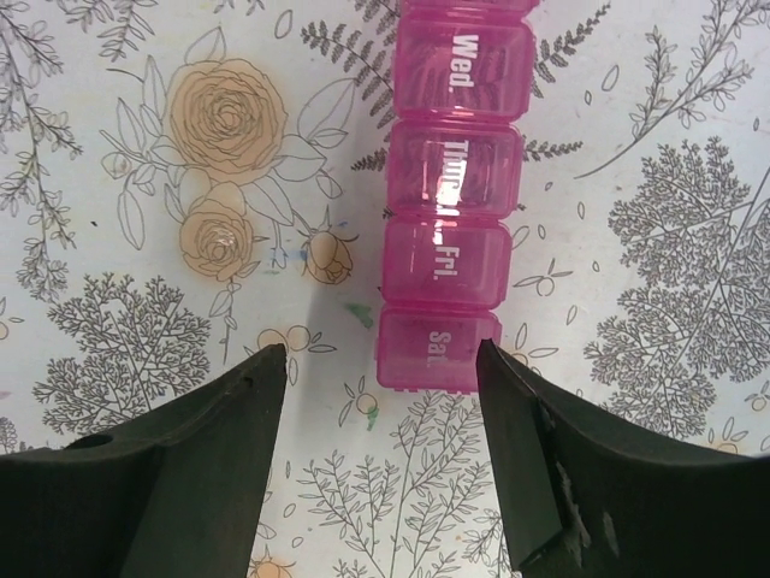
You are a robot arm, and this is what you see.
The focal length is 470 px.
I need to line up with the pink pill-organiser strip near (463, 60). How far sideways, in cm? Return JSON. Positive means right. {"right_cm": 2.3}
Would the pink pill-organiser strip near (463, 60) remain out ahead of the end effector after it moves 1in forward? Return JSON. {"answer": true}
